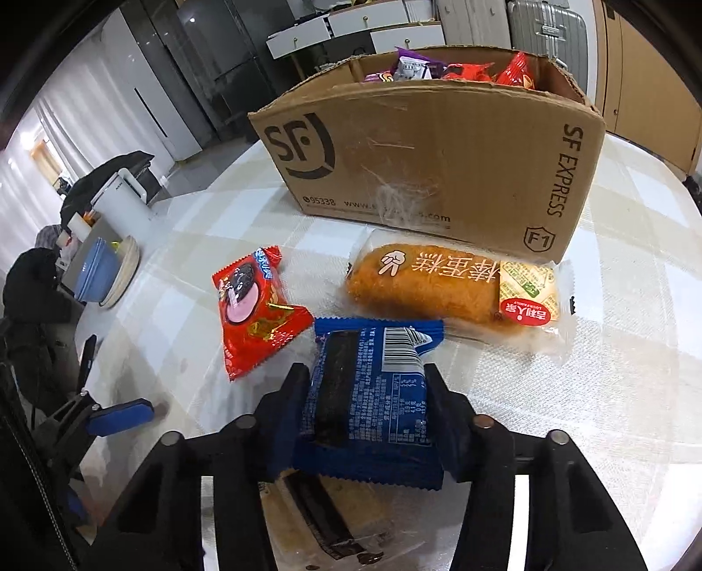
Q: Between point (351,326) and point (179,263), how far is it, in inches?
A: Looks like 9.7 in.
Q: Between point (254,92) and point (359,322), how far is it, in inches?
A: Looks like 78.7 in.
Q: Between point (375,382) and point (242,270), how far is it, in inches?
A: Looks like 4.6 in.
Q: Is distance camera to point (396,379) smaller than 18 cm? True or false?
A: True
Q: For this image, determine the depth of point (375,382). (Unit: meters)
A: Roughly 0.102 m.
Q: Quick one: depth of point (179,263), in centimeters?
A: Estimated at 25.6 cm.
